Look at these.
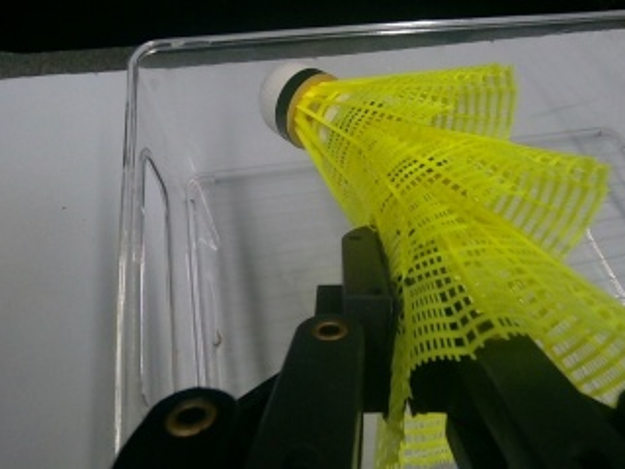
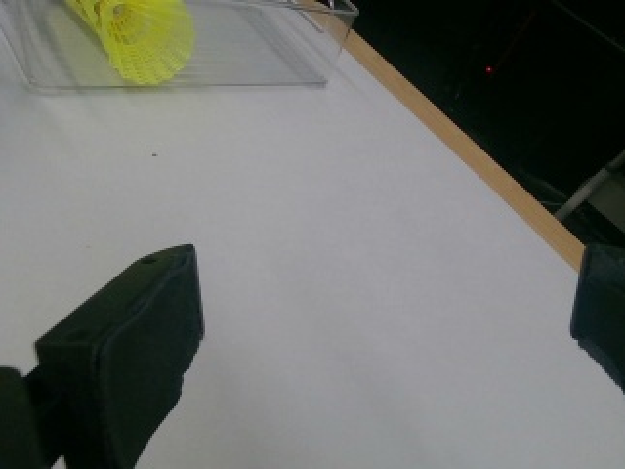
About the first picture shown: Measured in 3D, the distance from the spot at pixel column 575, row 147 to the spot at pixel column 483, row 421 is 233 mm.
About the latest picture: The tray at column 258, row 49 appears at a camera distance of 353 mm.
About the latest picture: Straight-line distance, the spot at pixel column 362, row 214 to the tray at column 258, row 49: 162 mm.
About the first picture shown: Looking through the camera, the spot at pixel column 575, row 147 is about 237 mm away.
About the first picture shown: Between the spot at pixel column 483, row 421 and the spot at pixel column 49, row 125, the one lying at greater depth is the spot at pixel column 49, row 125.
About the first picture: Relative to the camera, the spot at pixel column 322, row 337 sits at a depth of 69 mm.
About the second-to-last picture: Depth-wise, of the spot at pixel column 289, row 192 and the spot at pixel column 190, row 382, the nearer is the spot at pixel column 190, row 382.
